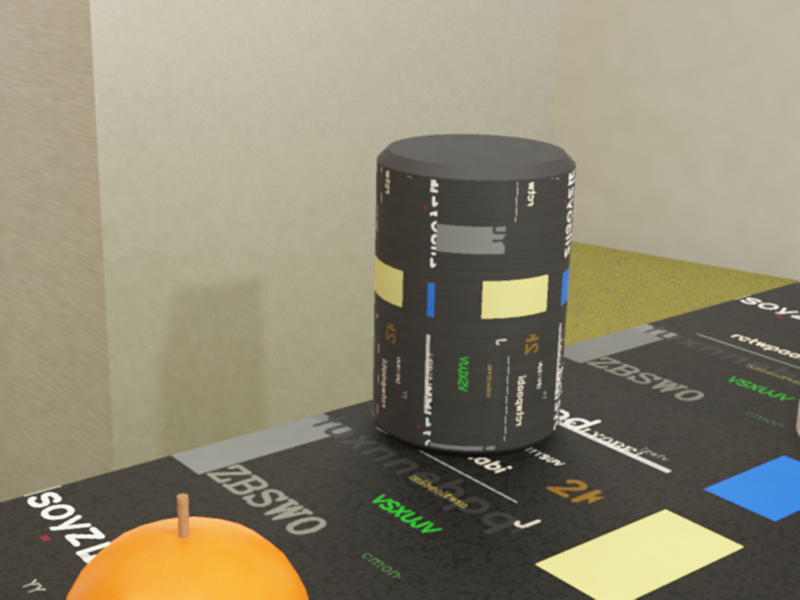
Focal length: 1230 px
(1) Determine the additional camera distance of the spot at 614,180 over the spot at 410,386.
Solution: 263.9 cm
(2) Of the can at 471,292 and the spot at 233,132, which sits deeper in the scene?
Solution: the spot at 233,132
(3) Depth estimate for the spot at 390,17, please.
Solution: 117.5 cm
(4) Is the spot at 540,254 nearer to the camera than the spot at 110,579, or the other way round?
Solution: the spot at 110,579
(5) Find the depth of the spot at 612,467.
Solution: 45.3 cm
